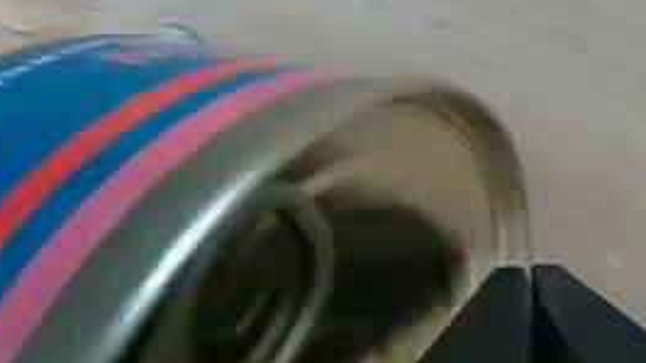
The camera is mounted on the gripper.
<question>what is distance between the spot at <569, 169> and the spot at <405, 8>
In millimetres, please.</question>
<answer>37 millimetres</answer>
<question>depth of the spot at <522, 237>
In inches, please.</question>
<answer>4.8 inches</answer>
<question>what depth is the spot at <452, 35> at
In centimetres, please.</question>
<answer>12.6 centimetres</answer>
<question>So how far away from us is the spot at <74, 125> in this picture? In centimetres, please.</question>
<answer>7.1 centimetres</answer>
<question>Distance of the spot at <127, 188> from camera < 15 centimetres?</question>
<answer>Yes</answer>
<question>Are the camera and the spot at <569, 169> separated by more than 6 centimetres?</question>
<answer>Yes</answer>
